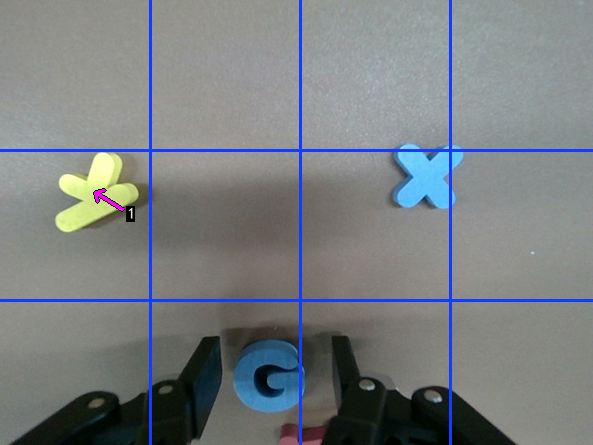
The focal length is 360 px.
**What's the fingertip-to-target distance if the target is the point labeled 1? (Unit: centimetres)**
About 10.3 centimetres.

